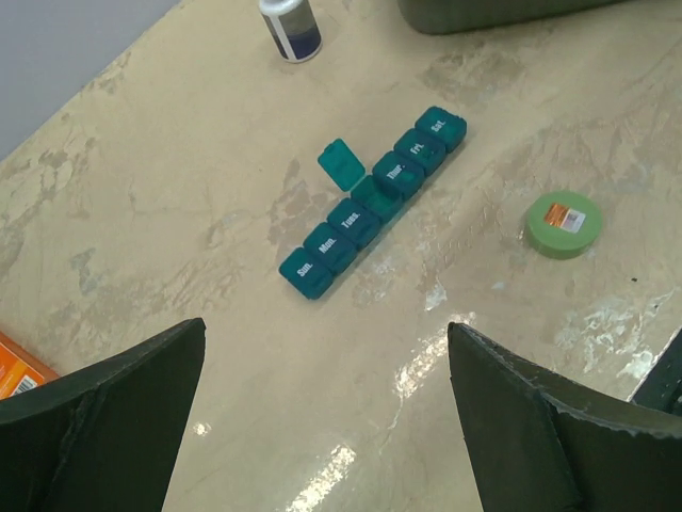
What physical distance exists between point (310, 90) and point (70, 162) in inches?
12.33

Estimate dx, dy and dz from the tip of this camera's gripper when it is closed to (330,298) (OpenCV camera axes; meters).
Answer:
(-0.006, 0.008, 0.196)

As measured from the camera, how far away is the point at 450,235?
33.9cm

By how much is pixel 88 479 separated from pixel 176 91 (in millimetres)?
521

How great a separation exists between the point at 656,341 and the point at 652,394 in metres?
0.034

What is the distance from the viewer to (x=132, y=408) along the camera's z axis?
0.096m

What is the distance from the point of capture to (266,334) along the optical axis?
0.346 metres

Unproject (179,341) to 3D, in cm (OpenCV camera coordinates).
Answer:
(-5.0, 2.5, 12.4)

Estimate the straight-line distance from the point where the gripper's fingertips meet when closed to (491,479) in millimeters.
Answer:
70

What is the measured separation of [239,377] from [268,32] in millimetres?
412

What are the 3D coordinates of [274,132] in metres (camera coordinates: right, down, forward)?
(-0.077, -0.133, 0.436)

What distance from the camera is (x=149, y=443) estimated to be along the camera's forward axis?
10.5 centimetres

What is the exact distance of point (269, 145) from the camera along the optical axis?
0.431 meters

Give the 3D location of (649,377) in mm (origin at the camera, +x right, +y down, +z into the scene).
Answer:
(195, 76, 265)

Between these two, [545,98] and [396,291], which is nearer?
[396,291]

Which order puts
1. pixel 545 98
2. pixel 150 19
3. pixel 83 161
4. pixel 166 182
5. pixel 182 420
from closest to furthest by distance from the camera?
pixel 182 420 → pixel 545 98 → pixel 166 182 → pixel 83 161 → pixel 150 19

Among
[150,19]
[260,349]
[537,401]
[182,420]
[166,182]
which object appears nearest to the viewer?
[537,401]

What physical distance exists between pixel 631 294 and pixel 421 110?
0.238 m

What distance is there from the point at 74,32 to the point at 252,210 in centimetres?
37.8

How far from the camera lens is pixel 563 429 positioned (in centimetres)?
7.0

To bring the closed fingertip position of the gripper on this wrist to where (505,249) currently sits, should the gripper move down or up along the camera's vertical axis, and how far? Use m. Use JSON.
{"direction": "up", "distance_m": 0.032}

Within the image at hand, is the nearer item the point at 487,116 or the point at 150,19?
the point at 487,116

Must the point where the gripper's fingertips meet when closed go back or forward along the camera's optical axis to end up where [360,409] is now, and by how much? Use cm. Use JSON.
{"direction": "forward", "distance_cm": 15.4}

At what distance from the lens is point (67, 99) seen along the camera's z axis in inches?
22.11

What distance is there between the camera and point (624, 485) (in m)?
0.056

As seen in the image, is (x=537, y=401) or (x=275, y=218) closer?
(x=537, y=401)

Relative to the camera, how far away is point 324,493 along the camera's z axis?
286mm
